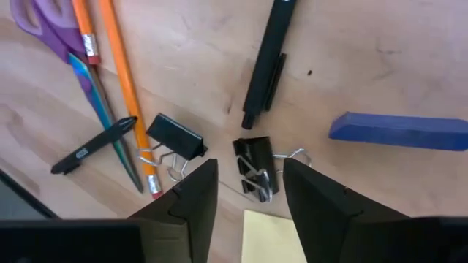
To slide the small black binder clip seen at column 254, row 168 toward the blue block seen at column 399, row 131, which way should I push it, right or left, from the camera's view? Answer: Right
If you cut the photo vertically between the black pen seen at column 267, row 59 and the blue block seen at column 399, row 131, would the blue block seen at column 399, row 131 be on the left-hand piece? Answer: No
